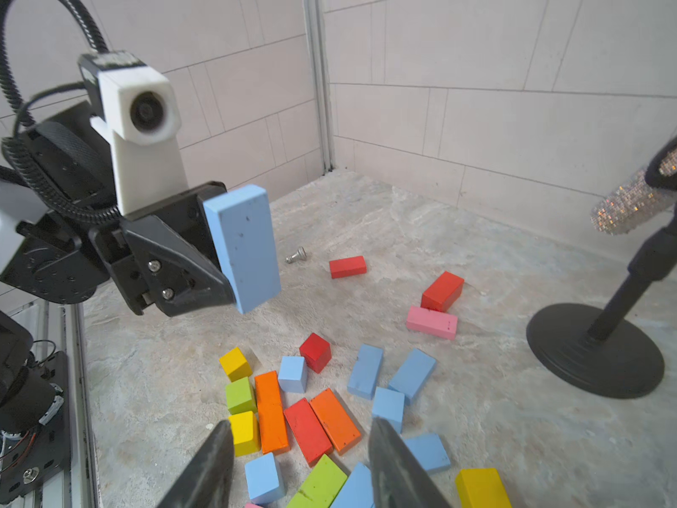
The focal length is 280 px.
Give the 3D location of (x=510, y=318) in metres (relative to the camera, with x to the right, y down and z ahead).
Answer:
(0.229, 0.082, 0.415)

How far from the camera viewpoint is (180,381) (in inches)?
14.75

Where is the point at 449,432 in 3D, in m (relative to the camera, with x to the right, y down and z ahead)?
(0.115, 0.176, 0.310)

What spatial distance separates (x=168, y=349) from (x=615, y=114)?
690 mm

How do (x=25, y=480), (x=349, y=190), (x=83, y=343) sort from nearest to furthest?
(x=25, y=480) < (x=83, y=343) < (x=349, y=190)

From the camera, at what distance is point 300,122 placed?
796mm

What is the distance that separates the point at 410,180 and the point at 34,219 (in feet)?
2.10

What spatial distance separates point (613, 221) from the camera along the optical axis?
336 millimetres

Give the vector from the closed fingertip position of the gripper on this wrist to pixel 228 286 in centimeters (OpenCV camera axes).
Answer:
(-5.0, -3.8, 6.0)

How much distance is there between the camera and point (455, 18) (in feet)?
1.63

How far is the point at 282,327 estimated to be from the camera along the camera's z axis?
0.43 m

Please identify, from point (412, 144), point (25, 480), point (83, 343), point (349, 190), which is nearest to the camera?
point (25, 480)

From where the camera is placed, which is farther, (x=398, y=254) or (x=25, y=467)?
(x=398, y=254)

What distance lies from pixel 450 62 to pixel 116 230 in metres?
0.56

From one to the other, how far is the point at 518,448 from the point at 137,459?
41.8 cm

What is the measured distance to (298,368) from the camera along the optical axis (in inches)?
13.51

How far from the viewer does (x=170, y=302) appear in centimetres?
18.6

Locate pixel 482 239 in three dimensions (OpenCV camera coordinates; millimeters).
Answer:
(252, -22, 548)

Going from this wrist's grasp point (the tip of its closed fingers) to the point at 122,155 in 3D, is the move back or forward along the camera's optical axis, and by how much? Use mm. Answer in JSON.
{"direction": "forward", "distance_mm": 66}

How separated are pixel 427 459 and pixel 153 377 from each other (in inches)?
14.65

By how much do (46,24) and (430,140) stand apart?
2.291 ft

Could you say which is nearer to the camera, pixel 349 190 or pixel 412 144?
pixel 412 144

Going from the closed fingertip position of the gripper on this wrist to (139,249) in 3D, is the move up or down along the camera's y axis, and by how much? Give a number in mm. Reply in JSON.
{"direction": "up", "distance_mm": 58}

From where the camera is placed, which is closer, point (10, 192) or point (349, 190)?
point (10, 192)

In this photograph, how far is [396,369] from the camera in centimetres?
36.8

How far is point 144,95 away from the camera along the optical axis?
0.15 m

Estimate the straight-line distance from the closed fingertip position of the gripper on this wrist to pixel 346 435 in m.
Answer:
0.24
